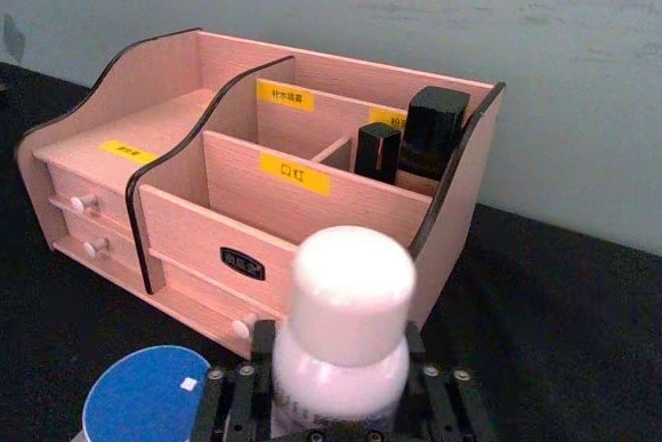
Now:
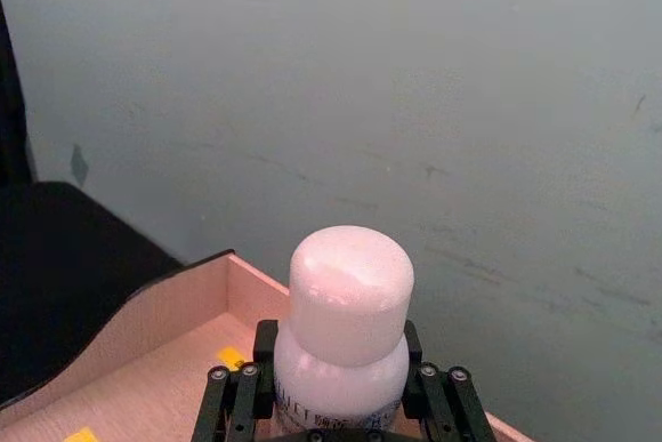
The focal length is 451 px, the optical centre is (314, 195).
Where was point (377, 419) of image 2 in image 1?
on the gripper
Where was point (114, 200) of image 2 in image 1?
[61, 64]
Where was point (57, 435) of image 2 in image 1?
[91, 144]
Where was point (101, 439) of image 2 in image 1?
[126, 143]
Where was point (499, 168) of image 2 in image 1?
out of view
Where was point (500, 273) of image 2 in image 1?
[416, 8]
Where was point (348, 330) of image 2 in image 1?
moved
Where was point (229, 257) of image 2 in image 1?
[199, 33]
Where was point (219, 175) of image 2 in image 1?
out of view
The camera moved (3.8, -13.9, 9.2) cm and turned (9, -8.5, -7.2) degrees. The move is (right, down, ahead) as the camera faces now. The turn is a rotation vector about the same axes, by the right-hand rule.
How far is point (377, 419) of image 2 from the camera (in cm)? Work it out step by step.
Same point in image 1: it moves with the camera, so can't triangulate
Depth by eye ≈ 12.6 cm
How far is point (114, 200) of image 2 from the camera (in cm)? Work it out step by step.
Same point in image 1: (61, 64)
Lens distortion: small
Without the rotation = (61, 64) rotated by (-9, 8.5, 7.2) degrees = (162, 120)
Disparity in y = 120 - 200 = -80 px
Pixels from centre = 120 - 195 = -75 px
Depth = (focal length · move down - pixels from centre · move ahead) / disparity = (451 · (-13.9) - (-75) · 9.2) / (-80) = (-6268.9 - (-690)) / (-80) = -5578.9 / (-80) = 69.7 cm
